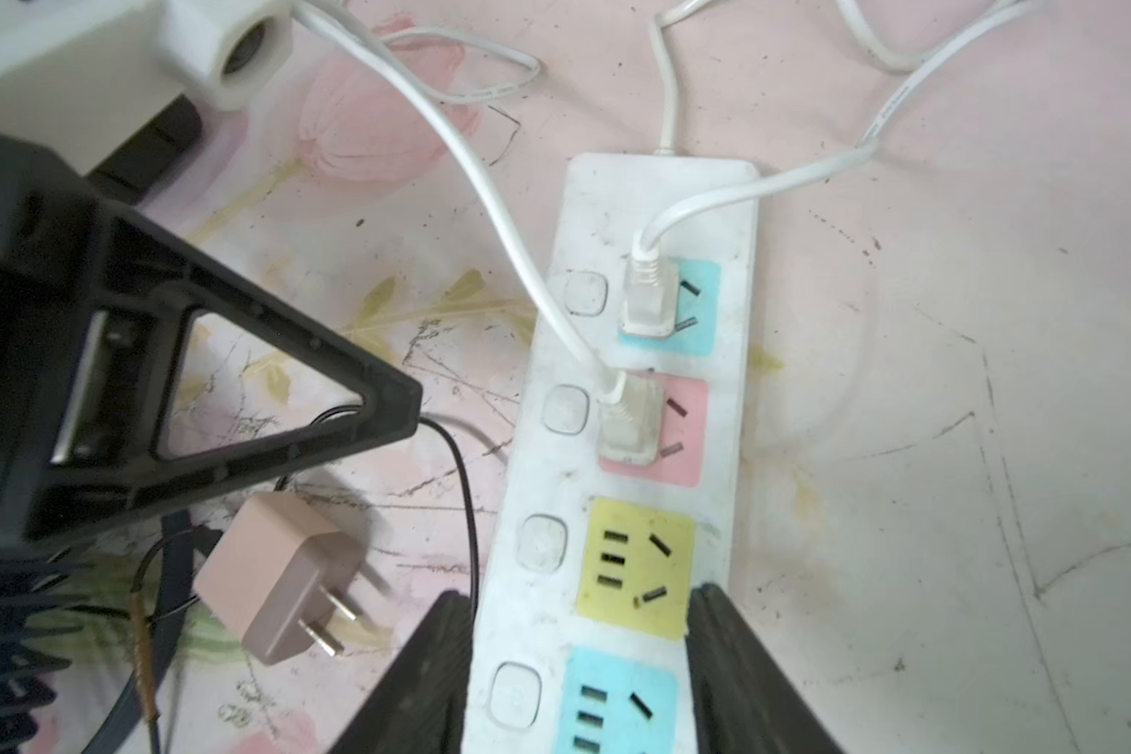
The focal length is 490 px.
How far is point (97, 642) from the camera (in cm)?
20.9
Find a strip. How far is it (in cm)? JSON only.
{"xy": [598, 205], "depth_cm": 20.2}
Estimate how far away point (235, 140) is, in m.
0.29
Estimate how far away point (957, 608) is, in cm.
16.7
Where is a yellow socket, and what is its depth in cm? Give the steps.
Position in the image: (635, 566)
Edges: (583, 560), (690, 578)
Span in the image = √((690 − 583)² + (578 − 560)²) = 109 px
Physical span ≈ 3.4 cm
Distance = focal length × physical span / span in the image = 490 × 3.4 / 109 = 15.3 cm
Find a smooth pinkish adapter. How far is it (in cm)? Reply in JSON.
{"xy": [271, 586], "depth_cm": 18.1}
